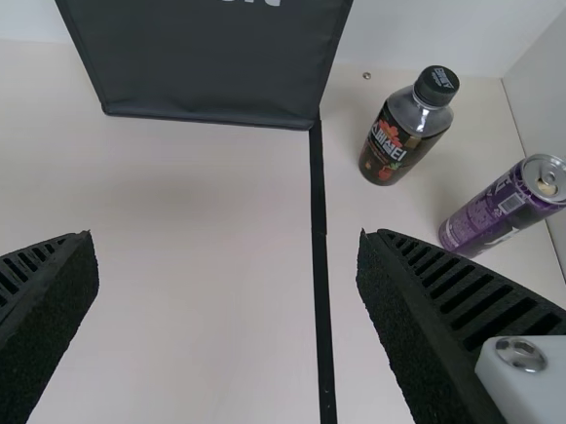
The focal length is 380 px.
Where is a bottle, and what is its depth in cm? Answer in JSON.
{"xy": [413, 119], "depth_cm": 39.7}
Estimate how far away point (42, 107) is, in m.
0.524
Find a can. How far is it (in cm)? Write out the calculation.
Location: (528, 193)
Endpoints: (493, 183), (519, 231)
Size in the image = √((519 - 493)² + (231 - 183)²) = 55 px
Real size ≈ 5.4 cm
Depth = focal length × real size / size in the image = 380 × 5.4 / 55 = 37.3 cm
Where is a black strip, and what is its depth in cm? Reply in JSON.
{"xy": [318, 192], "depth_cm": 49.8}
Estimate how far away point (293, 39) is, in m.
0.411
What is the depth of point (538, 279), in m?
0.469
